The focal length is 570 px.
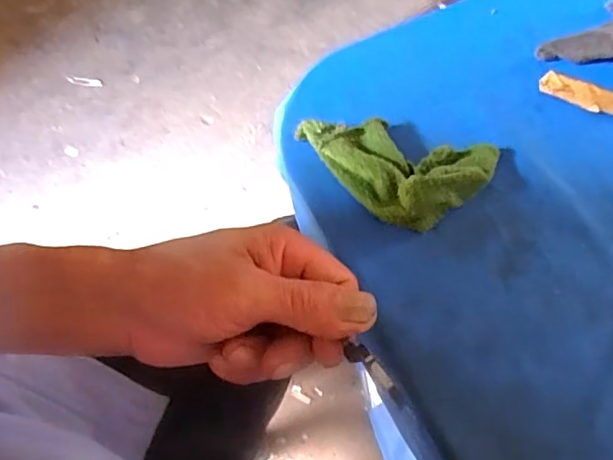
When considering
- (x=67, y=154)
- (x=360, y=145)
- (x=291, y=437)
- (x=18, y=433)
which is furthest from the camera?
(x=67, y=154)

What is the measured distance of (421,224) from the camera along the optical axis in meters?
0.402

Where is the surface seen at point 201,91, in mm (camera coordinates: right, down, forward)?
(-242, -317, 1321)

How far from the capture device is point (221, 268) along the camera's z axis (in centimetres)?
26.6

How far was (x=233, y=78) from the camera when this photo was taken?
134.9 cm

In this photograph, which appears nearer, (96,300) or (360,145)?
(96,300)

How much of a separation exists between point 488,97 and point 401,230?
5.44 inches

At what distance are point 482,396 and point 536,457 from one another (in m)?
0.045

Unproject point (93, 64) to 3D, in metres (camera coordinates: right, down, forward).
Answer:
(-0.498, -0.385, 1.348)

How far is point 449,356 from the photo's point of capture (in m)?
0.364

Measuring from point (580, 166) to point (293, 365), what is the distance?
28.9 cm

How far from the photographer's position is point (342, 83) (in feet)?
1.538

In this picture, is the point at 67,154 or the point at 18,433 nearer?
the point at 18,433

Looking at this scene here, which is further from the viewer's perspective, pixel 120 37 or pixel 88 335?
pixel 120 37

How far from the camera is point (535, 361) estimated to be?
0.361 meters

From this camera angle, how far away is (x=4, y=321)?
11.61 inches

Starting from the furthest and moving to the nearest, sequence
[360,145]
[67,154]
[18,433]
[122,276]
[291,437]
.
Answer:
[67,154] > [291,437] > [360,145] > [18,433] > [122,276]

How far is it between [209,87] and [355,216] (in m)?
0.989

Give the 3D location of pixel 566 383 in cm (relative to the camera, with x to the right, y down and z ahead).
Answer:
(16.3, 9.6, 35.3)

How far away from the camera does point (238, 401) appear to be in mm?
820

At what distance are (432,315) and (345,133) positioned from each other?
150 mm

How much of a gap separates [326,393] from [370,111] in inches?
25.65

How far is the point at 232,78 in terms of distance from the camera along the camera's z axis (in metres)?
1.350
